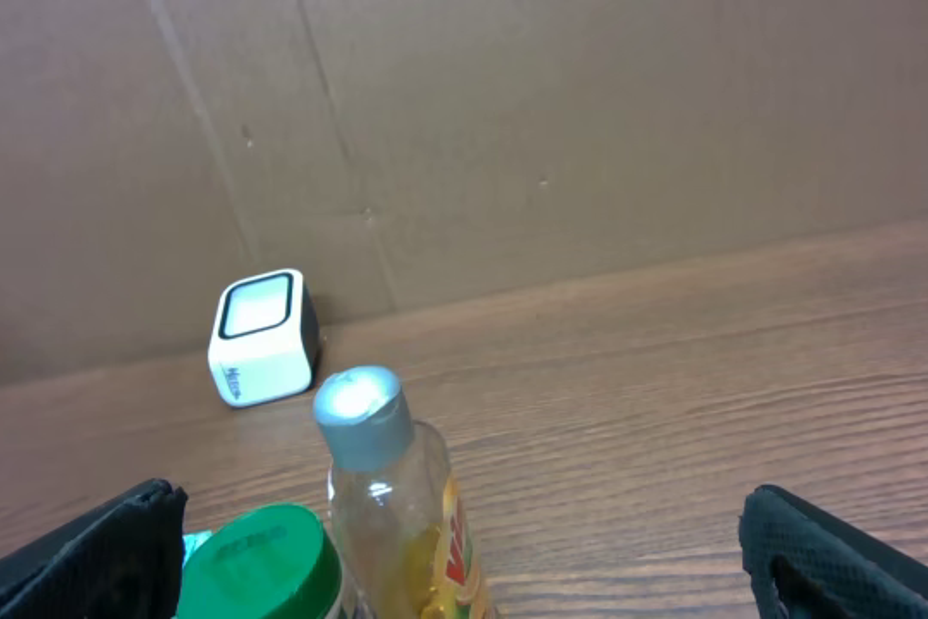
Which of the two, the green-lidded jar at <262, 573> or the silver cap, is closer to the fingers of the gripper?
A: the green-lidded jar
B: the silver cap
B
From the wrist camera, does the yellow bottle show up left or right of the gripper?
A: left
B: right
A
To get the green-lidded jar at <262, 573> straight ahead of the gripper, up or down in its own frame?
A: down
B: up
A
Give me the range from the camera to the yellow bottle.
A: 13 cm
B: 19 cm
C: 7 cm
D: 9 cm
B
